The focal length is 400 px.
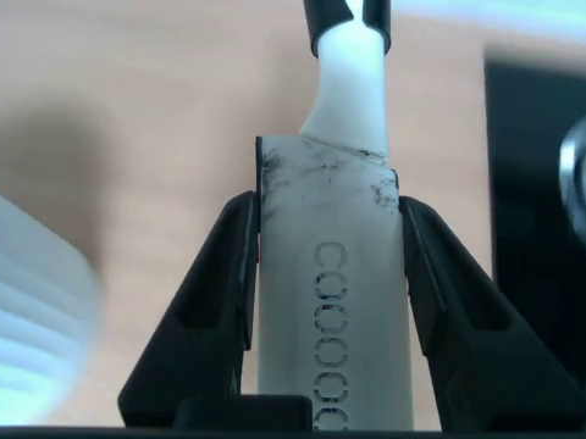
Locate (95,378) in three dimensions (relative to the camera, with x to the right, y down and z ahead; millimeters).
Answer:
(-150, 122, 306)

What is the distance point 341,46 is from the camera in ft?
0.44

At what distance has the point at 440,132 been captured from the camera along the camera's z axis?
412mm

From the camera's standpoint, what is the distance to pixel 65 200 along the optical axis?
0.38 m

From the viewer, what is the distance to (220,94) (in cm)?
44.2

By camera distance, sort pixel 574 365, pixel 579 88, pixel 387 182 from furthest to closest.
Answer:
pixel 579 88 → pixel 574 365 → pixel 387 182

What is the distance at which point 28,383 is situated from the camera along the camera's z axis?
24.4cm

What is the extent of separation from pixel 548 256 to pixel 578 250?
0.091 ft

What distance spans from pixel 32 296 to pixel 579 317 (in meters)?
0.40

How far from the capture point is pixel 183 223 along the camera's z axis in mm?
366

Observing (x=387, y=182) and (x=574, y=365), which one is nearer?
(x=387, y=182)

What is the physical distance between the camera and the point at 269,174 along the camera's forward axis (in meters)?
0.12

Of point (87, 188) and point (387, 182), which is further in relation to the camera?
point (87, 188)

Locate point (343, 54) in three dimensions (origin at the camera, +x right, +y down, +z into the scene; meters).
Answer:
(0.017, -0.056, 0.135)

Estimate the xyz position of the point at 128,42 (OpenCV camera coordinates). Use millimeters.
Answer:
(-198, -214, 482)

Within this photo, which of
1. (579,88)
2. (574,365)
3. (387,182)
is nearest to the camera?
(387,182)

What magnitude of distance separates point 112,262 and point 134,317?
56 millimetres

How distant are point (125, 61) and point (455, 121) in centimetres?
37.9

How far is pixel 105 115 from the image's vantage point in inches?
16.84

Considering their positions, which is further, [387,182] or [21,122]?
[21,122]

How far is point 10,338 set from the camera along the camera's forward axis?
0.716 ft

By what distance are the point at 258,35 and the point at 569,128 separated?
0.36 metres

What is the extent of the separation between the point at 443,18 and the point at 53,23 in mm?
478
